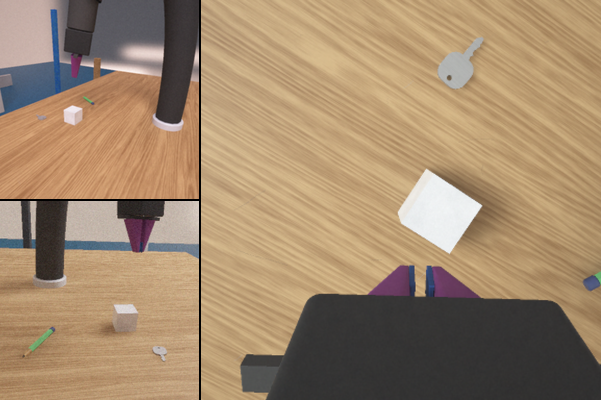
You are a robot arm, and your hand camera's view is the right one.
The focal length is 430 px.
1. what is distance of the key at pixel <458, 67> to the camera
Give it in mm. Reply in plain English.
The distance from the camera to the key at pixel <458, 67> is 308 mm.
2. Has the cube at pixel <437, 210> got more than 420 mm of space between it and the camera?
No.
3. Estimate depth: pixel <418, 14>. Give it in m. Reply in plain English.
The estimated depth of pixel <418, 14> from the camera is 0.303 m.
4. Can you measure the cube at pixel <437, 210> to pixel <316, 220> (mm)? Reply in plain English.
Going straight from the cube at pixel <437, 210> to pixel <316, 220> covers 96 mm.
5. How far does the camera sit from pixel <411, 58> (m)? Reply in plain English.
Pixel <411, 58> sits 0.308 m from the camera.
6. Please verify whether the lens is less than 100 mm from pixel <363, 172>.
No.
